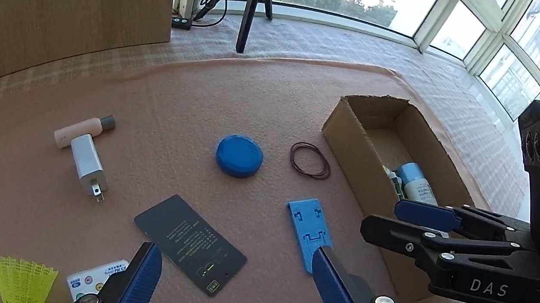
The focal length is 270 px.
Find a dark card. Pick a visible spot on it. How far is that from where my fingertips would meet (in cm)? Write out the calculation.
Where the fingertips would meet: pixel (237, 246), depth ≈ 13.1 cm
Dark card: pixel (190, 243), depth ≈ 23.1 cm
Ahead = object depth - fingertip depth = 23.1 - 13.1 = 10.0 cm
Right of the fingertips ≈ -4.2 cm
Down from the fingertips ≈ 2.5 cm
Total distance = sqrt(ahead^2 + right^2 + down^2) = sqrt(10.0^2 + (-4.2)^2 + 2.5^2) = 11.1 cm
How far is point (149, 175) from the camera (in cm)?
25.8
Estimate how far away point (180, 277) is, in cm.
21.4
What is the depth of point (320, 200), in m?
0.29
